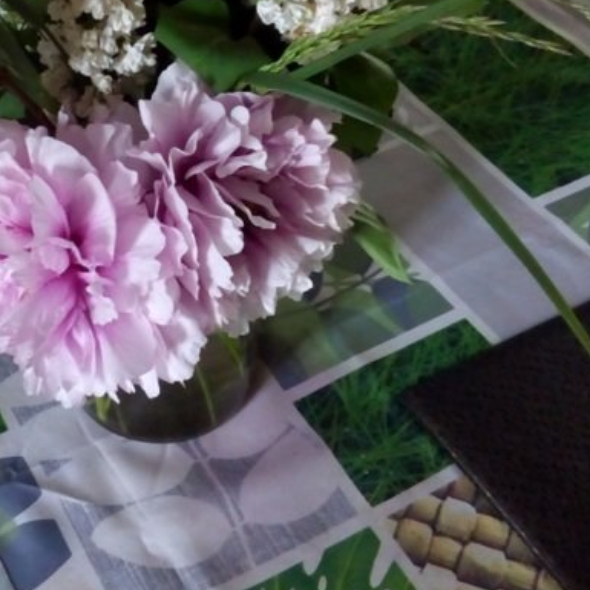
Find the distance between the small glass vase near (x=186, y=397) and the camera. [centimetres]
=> About 97.3 centimetres
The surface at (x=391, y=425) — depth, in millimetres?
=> About 998 millimetres
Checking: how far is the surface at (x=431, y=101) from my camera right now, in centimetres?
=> About 125.1 centimetres
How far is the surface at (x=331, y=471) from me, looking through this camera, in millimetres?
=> About 975 millimetres
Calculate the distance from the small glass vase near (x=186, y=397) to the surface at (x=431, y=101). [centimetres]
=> About 39.7 centimetres
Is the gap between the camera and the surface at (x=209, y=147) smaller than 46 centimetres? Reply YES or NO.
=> NO
